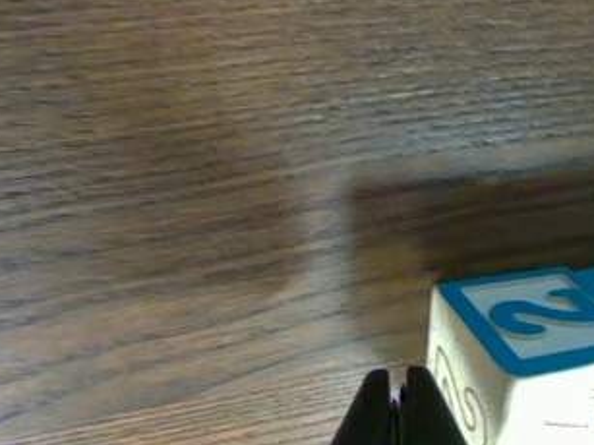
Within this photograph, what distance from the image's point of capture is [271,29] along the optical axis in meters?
0.095

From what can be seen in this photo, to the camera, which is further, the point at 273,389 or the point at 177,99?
the point at 273,389

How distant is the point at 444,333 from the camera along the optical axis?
0.372ft

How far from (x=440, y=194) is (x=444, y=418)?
4.5cm

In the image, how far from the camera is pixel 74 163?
98 millimetres

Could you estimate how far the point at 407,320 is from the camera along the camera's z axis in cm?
12.0

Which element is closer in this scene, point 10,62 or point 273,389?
point 10,62

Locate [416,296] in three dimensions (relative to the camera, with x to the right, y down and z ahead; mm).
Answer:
(23, 14, 118)

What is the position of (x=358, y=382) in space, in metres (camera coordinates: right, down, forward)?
(0.012, 0.031, 0.123)

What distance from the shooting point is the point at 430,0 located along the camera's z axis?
0.097m

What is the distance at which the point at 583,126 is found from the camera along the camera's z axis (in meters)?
0.111

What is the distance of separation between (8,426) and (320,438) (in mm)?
53

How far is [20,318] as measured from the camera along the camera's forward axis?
0.105 m

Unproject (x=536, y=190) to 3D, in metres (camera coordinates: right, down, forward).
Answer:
(0.046, -0.006, 0.114)

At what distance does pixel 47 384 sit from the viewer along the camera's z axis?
0.111m

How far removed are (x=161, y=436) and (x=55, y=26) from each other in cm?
7.1

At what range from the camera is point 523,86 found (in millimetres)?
106

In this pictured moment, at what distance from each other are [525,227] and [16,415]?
9.3 cm

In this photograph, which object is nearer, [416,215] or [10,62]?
[10,62]

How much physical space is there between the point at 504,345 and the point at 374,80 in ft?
0.158

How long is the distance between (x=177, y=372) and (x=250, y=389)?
14mm
